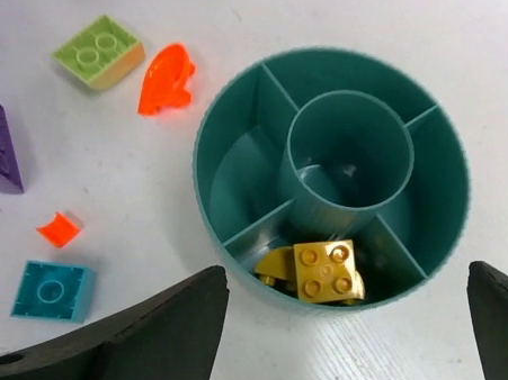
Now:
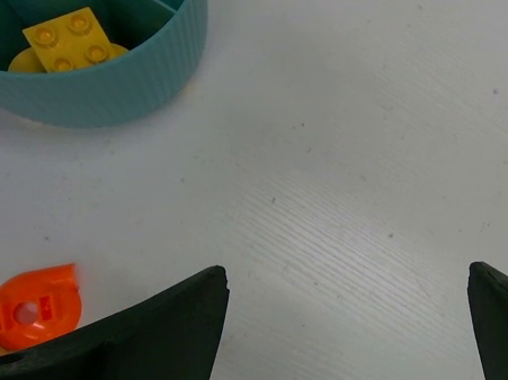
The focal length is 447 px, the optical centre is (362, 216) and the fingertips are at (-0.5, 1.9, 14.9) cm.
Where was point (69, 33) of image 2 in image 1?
[328, 258]
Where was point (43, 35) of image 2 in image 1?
[308, 255]
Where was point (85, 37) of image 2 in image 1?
[338, 265]
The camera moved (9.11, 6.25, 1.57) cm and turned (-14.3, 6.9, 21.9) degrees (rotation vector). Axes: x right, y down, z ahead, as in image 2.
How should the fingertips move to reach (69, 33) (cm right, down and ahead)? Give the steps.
Match in image 1: (328, 258)
Lens distortion: small
Without the rotation = (328, 258) rotated by (14.3, -6.9, -21.9) degrees = (271, 168)
Disparity in x = 271 - 69 = 202 px
Pixels from centre = 271 - 362 = -91 px
Depth = (focal length * move right - pixels from centre * move ahead) / disparity = (447 * 9.11 - (-91) * 1.57) / 202 = (4072.17 - (-142.87)) / 202 = 4215.04 / 202 = 20.9 cm
Right of the camera ≈ -14.0 cm
Down from the camera ≈ -8.7 cm
Offset = (right, down, depth) - fingertips = (-14.0, -8.7, 20.9) - (-0.5, 1.9, 14.9) = (-13.5, -10.6, 6.0) cm
Would closing now pinch that exact spot? no
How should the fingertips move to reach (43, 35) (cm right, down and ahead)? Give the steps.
Match in image 1: (308, 255)
Lens distortion: small
Without the rotation = (308, 255) rotated by (14.3, -6.9, -21.9) degrees = (251, 173)
Disparity in x = 251 - 43 = 208 px
Pixels from centre = 251 - 362 = -111 px
Depth = (focal length * move right - pixels from centre * move ahead) / disparity = (447 * 9.11 - (-111) * 1.57) / 208 = (4072.17 - (-174.27)) / 208 = 4246.44 / 208 = 20.4 cm
Right of the camera ≈ -14.8 cm
Down from the camera ≈ -8.4 cm
Offset = (right, down, depth) - fingertips = (-14.8, -8.4, 20.4) - (-0.5, 1.9, 14.9) = (-14.3, -10.3, 5.5) cm
Would closing now pinch that exact spot? no
